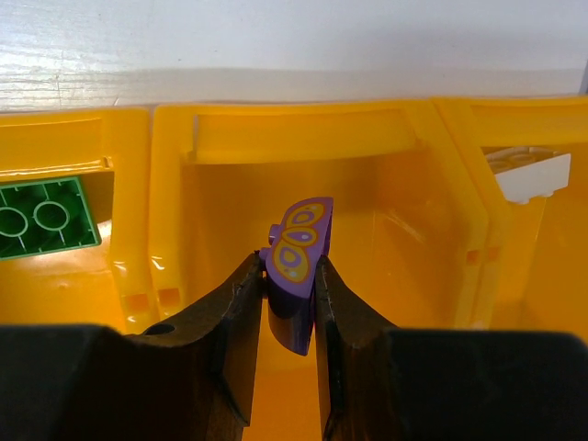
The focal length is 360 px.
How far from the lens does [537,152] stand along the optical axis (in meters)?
0.194

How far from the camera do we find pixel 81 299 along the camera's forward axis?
187 millimetres

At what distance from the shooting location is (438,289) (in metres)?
0.154

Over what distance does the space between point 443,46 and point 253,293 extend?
0.162 metres

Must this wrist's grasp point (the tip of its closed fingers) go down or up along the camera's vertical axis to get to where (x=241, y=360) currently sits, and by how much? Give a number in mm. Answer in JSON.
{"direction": "down", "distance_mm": 18}

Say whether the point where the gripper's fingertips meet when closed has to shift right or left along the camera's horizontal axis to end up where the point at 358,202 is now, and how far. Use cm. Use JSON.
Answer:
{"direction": "right", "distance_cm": 3.8}

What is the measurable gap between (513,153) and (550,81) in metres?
0.056

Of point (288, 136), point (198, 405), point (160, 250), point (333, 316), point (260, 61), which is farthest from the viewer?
point (260, 61)

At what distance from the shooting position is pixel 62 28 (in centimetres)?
14.8

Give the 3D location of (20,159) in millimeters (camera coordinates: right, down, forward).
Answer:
(-97, -21, 124)

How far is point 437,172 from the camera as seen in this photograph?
146 mm

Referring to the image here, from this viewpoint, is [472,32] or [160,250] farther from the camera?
[472,32]

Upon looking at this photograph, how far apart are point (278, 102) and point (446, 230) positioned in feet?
0.325

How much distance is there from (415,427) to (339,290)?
7.3 centimetres

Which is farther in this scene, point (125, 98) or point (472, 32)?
point (472, 32)

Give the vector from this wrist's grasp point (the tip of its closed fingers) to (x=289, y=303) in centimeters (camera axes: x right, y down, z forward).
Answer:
(0.1, 1.1, -2.2)

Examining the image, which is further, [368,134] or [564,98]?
[564,98]

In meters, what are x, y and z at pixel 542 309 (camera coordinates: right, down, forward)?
(0.166, 0.062, 0.245)

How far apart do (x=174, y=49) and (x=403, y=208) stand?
13.0cm

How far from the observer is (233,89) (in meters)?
0.171

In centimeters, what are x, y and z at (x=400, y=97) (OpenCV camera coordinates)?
(5.3, -6.4, 19.1)

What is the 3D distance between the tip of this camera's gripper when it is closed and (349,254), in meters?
0.072

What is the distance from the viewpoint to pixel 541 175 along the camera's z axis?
0.619 ft

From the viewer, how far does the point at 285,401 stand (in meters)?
0.214

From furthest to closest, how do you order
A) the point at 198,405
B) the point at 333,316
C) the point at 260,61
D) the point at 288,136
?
1. the point at 260,61
2. the point at 288,136
3. the point at 333,316
4. the point at 198,405

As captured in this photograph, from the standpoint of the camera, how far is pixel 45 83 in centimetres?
15.3

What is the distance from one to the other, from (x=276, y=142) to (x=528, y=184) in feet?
0.455
